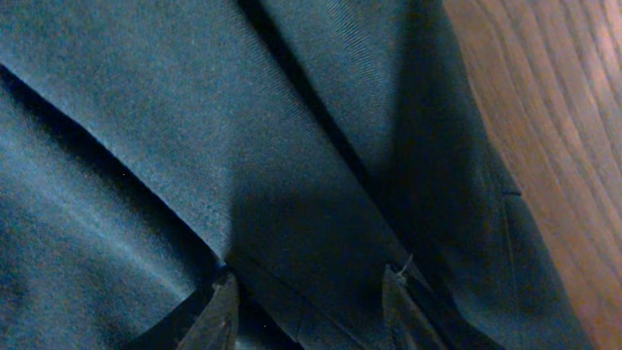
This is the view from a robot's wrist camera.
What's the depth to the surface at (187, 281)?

Close to 92 mm.

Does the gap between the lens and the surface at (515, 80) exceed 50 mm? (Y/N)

Y

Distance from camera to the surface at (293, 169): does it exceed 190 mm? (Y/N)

N

